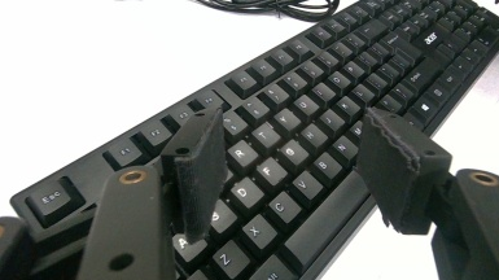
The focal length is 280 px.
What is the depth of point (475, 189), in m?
0.069
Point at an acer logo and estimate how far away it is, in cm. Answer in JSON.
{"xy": [432, 36], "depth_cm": 26.2}
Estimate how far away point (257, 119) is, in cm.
17.2
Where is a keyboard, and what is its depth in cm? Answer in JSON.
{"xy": [395, 55], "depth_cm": 23.0}
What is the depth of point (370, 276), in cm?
15.6
